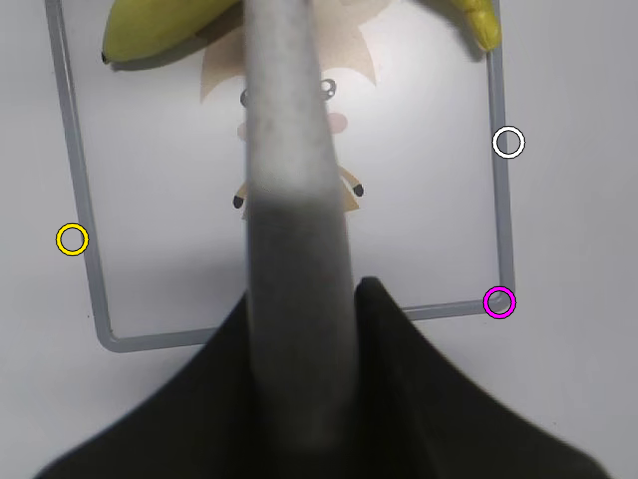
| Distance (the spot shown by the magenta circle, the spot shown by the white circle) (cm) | 8.7 |
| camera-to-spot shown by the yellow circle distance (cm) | 26.4 |
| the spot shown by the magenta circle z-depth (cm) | 26.9 |
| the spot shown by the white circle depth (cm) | 25.9 |
